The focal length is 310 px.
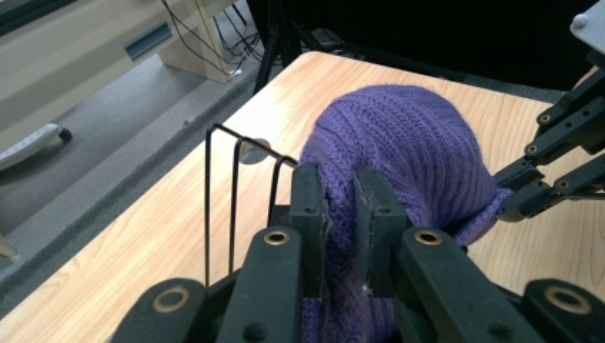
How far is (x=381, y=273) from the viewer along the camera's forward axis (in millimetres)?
82

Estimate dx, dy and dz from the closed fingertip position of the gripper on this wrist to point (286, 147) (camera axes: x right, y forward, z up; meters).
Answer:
(-0.034, 0.347, 0.043)

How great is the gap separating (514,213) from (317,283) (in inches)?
8.06

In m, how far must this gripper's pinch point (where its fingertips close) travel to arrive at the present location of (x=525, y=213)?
0.186

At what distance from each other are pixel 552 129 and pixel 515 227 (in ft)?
0.518

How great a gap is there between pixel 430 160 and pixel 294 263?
86mm

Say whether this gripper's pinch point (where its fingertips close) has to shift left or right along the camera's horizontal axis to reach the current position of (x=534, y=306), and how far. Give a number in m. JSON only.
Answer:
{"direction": "right", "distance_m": 0.032}

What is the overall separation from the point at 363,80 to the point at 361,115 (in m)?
0.410

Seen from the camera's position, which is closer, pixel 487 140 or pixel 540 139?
pixel 540 139

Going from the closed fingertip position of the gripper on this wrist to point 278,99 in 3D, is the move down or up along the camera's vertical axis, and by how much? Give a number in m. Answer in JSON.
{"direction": "up", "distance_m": 0.136}

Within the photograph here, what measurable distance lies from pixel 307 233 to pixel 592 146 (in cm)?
21.8

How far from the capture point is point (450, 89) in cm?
48.6

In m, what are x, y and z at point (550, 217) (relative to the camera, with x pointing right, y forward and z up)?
(0.258, 0.320, -0.048)

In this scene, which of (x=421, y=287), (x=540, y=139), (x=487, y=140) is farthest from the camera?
(x=487, y=140)

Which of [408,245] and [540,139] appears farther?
[540,139]

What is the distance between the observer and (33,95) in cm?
95.3

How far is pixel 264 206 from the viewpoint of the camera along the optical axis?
411mm

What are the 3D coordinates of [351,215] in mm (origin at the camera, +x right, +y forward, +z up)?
(15, 96, -13)

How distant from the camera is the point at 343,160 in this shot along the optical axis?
0.109m

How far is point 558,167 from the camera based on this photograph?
1.157ft

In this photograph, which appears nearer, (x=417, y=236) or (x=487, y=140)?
(x=417, y=236)

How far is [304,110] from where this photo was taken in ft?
1.666

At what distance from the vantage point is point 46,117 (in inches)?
39.53

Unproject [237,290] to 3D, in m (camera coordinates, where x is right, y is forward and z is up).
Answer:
(-0.012, 0.057, -0.022)

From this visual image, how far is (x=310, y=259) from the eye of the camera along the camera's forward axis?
0.081m

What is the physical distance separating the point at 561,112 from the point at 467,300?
0.704 feet

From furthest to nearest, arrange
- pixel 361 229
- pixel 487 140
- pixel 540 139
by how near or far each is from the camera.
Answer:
pixel 487 140, pixel 540 139, pixel 361 229
